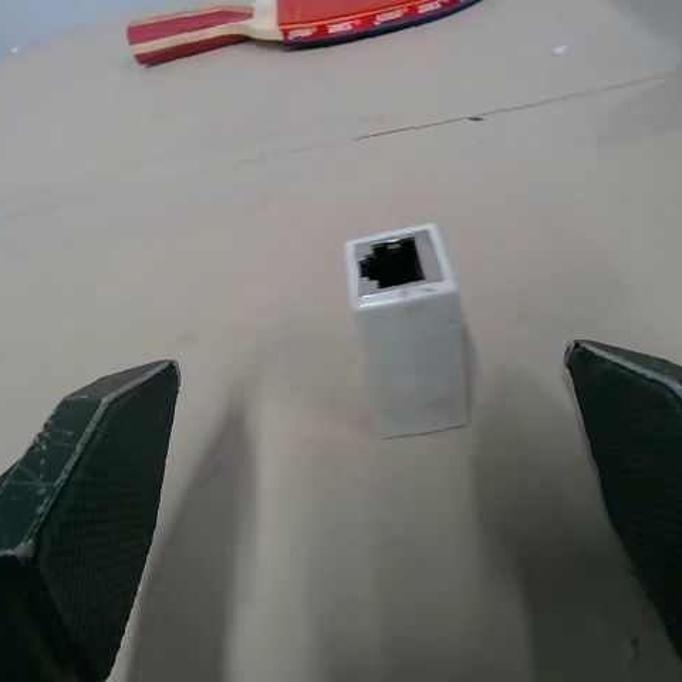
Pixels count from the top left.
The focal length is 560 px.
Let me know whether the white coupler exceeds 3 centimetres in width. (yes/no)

no

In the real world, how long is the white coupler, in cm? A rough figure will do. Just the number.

4

